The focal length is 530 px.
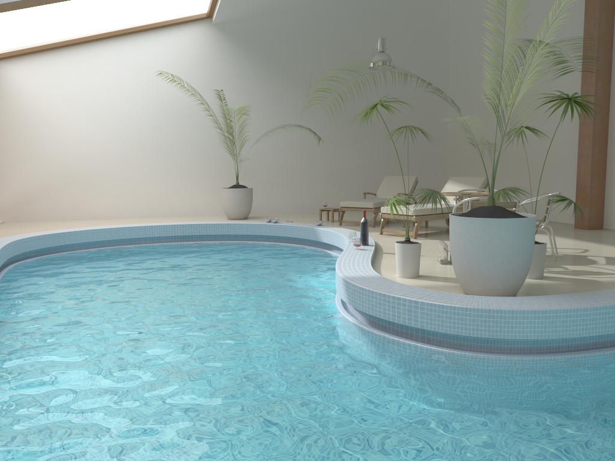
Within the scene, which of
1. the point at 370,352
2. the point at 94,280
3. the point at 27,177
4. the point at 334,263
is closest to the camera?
the point at 370,352

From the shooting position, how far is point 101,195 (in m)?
11.2

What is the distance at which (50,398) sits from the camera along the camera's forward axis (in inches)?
119

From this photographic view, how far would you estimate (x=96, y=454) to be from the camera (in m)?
2.42

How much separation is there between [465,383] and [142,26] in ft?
33.8

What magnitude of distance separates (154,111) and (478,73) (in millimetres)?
7136

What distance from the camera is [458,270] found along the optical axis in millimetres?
4232

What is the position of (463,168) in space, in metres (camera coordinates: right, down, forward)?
(3.68, -1.45, 12.58)

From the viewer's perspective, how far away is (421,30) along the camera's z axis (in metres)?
12.7

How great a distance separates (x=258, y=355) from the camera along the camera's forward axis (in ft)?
12.1

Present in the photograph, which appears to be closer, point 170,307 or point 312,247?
point 170,307

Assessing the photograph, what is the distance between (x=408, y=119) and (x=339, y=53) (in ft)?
7.54

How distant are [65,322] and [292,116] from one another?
8.49 metres

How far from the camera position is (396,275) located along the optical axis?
5.09m

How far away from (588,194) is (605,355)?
564 cm

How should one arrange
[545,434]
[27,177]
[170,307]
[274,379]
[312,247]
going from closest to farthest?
[545,434]
[274,379]
[170,307]
[312,247]
[27,177]

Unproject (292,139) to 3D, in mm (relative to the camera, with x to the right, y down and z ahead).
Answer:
(-337, -2082, 12186)

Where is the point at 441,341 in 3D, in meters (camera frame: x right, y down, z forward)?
(0.97, 0.80, 3.86)

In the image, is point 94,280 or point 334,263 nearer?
point 94,280

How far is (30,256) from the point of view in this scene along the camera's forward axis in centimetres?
795

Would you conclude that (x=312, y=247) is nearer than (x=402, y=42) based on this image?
Yes

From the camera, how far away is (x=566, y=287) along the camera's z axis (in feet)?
14.9

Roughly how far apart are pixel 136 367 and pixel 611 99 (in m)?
8.22
